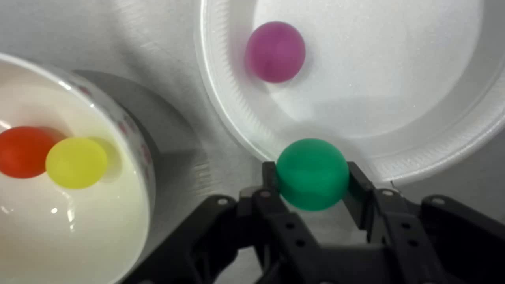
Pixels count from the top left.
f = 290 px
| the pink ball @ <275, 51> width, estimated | 4.1 cm |
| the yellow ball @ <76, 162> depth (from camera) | 21.1 cm |
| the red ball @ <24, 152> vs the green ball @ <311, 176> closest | The green ball |
